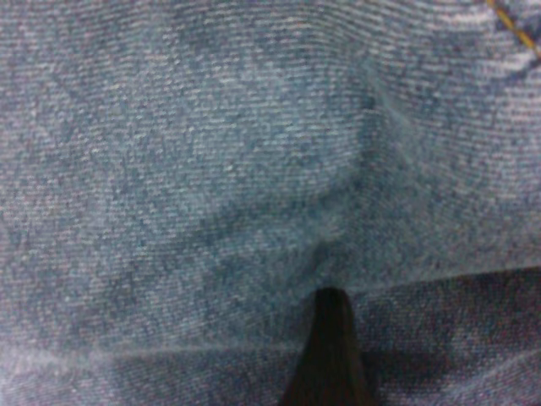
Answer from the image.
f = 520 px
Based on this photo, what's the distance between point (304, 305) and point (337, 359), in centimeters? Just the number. 2.3
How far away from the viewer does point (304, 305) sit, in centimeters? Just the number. 11.6
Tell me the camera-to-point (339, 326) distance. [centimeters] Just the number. 10.4
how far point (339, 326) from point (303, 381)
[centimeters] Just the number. 2.0
